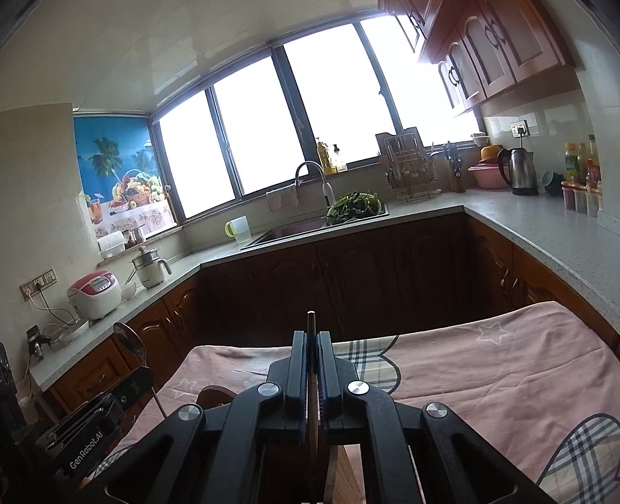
Point column 246, row 300 sits 1.4 m from the camera.
Of point column 262, row 304 and point column 433, row 285, the shallower in depth is point column 433, row 285.
As the crow flies, point column 270, row 223 to point column 262, row 304 is 0.6 m.
Taking depth into account, point column 246, row 300 and point column 433, row 285 are 1.0 m apart.
Relative to the camera, point column 386, row 327 sits at a depth of 1.3 m.
